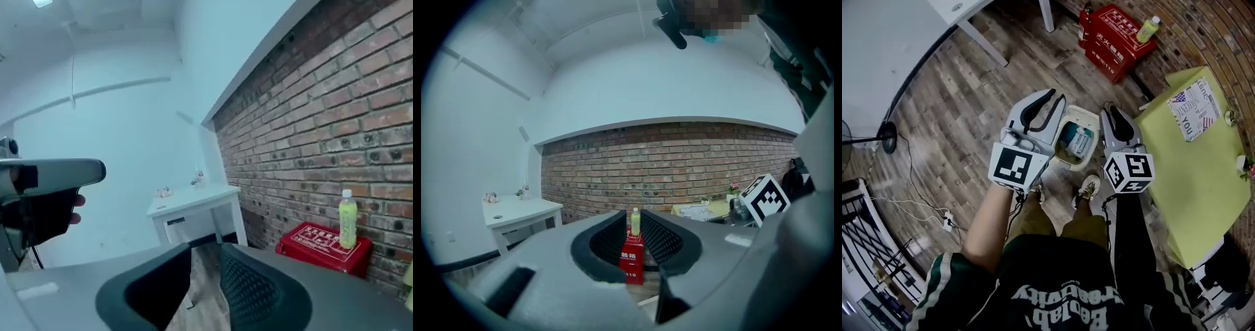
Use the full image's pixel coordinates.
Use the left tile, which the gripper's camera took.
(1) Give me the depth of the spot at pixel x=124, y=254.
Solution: 150.8 cm
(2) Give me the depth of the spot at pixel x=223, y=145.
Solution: 158.0 cm
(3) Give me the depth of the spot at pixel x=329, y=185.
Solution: 55.5 cm
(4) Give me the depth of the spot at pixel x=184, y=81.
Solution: 175.5 cm
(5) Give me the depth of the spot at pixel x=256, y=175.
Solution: 111.2 cm
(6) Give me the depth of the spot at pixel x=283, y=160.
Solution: 80.8 cm
